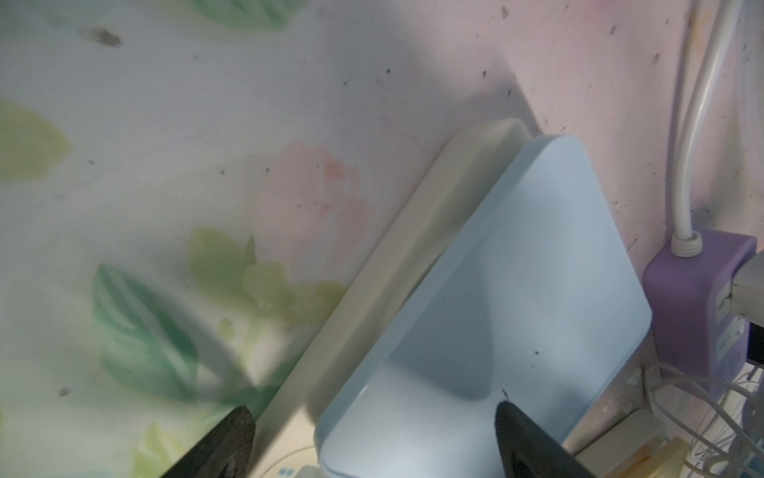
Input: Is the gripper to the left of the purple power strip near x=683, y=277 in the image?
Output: yes
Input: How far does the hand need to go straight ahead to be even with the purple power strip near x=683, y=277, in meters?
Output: 0.082 m
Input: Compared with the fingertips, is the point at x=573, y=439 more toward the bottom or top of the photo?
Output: bottom
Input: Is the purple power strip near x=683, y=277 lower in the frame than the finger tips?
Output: no
